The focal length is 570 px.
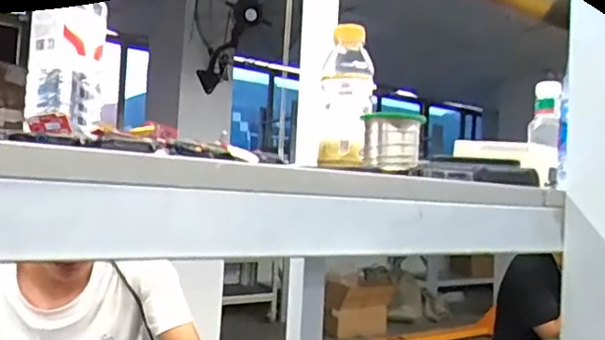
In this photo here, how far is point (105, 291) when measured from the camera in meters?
1.006

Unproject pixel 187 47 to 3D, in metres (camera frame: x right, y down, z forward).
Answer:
(-0.533, -0.568, 2.635)

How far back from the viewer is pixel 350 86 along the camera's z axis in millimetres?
681

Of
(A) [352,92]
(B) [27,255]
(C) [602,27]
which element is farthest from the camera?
(A) [352,92]

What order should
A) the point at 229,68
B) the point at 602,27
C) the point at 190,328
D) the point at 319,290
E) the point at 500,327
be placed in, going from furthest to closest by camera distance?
1. the point at 229,68
2. the point at 500,327
3. the point at 190,328
4. the point at 319,290
5. the point at 602,27

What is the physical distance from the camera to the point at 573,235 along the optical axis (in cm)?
50.5

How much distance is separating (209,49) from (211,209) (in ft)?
7.883

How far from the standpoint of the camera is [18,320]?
0.955m

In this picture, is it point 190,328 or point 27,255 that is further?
point 190,328

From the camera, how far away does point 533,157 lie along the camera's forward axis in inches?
34.04

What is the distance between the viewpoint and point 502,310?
5.646 ft

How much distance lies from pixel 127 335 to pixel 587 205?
0.846 metres

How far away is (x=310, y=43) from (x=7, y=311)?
665mm

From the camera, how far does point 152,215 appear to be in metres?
0.305

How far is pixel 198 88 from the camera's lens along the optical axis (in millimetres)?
2688

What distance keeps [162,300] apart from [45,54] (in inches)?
23.41

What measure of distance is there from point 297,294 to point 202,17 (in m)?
1.984

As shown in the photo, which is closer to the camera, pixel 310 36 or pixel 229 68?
pixel 310 36

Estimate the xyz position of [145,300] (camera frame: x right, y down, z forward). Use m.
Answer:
(-0.286, 0.237, 1.037)

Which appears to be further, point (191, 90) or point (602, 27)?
point (191, 90)

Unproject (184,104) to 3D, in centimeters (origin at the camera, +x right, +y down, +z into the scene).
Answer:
(-56.2, -31.3, 271.2)

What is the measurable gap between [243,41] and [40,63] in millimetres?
2072

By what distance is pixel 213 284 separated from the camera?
8.939 ft
